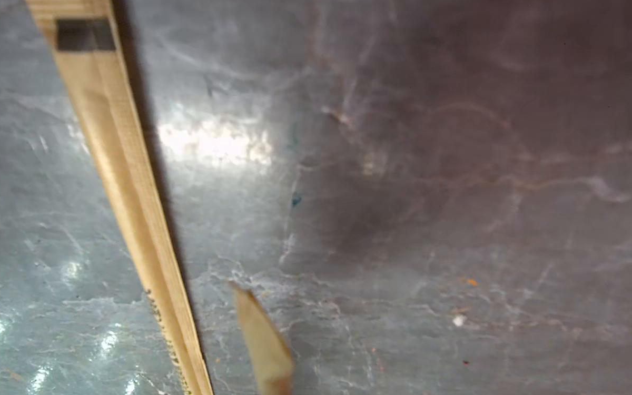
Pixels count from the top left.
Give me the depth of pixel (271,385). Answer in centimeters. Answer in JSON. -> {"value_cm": 9.4}
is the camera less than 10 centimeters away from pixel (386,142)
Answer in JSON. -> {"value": true}
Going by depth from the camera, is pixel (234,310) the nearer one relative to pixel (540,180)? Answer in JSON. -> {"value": false}
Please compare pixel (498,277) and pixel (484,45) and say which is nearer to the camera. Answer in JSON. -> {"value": "pixel (484,45)"}
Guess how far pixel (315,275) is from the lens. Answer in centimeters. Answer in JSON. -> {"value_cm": 10.6}
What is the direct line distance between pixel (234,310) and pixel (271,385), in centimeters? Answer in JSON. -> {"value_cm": 3.1}
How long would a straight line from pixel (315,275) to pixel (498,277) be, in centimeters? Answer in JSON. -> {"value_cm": 5.2}
